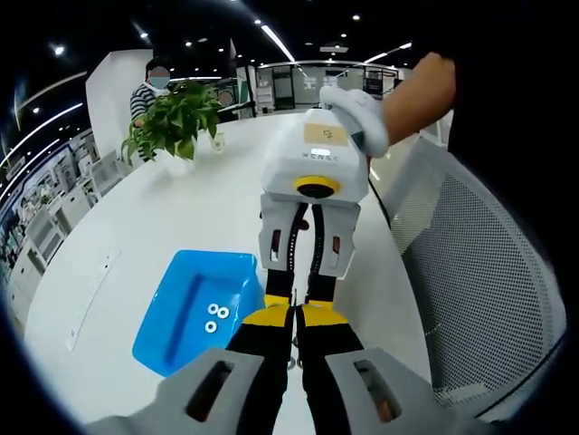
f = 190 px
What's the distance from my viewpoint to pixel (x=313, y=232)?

In this image, the depth of pixel (x=313, y=232) is roughly 32.5cm.

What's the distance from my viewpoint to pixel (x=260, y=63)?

In this image, the depth of pixel (x=260, y=63) is roughly 452.3cm.

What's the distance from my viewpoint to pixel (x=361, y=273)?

In this image, the depth of pixel (x=361, y=273) is roughly 24.9cm.

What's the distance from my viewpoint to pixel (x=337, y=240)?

In this image, the depth of pixel (x=337, y=240) is roughly 15.6cm.

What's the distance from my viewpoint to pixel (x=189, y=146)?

In this image, the depth of pixel (x=189, y=146) is roughly 51.3cm.

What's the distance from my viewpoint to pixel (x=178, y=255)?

In this image, the depth of pixel (x=178, y=255) is roughly 22.7cm.

